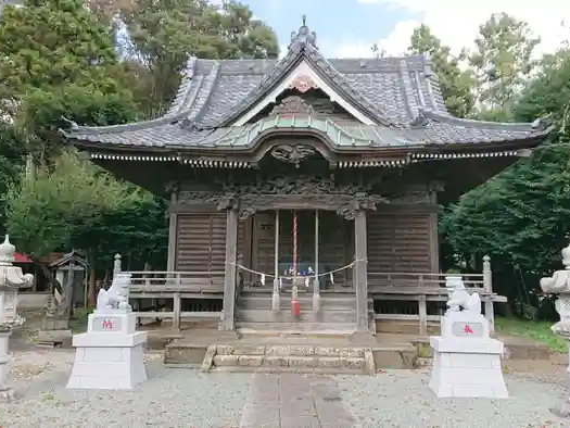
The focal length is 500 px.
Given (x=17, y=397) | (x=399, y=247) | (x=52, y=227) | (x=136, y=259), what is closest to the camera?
(x=17, y=397)

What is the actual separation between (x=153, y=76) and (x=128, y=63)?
1.65m

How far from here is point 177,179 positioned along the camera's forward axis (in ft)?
39.4

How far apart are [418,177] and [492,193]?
771 cm

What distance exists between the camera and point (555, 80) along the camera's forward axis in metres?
16.5

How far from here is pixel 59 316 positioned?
44.3ft

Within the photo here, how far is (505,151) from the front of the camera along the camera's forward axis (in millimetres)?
10067

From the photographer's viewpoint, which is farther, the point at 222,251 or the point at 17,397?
the point at 222,251

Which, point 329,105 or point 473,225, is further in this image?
point 473,225

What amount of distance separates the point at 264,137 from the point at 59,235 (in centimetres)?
1038

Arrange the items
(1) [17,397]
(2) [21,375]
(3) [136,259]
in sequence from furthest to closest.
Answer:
1. (3) [136,259]
2. (2) [21,375]
3. (1) [17,397]

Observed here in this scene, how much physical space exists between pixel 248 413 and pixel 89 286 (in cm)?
1882

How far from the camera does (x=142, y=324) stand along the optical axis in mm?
12092

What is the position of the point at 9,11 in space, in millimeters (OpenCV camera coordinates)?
(-12528, -9209, 22844)

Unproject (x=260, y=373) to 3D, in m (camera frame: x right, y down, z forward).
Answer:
(-0.41, 2.64, 8.24)

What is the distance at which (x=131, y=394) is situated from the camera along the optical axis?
22.6 feet

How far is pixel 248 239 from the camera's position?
1214cm

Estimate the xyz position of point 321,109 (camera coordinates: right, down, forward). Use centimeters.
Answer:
(93, -262, 1235)

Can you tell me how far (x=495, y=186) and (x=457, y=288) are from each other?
1210 centimetres

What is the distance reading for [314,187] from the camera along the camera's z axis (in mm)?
10737

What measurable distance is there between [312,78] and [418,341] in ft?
21.1

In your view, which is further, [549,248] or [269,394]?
[549,248]

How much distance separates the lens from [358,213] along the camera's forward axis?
34.3ft
